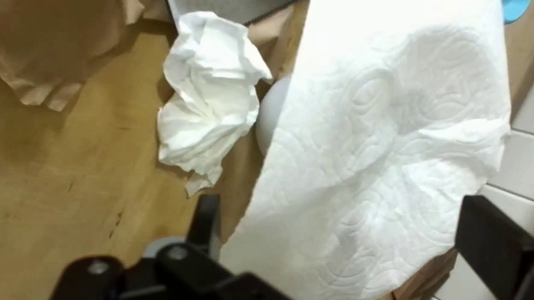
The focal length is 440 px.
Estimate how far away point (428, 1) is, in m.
0.22
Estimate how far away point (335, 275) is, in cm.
25.2
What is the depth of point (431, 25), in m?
0.22
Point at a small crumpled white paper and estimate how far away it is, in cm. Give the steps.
Location: (211, 95)
Opposite edges: (184, 170), (233, 22)
Size in the image = √((233 − 184)² + (170 − 22)²) = 156 px
Actual size ≈ 8.8 cm
Distance = focal length × actual size ÷ size in the image = 440 × 8.8 ÷ 156 = 24.8 cm
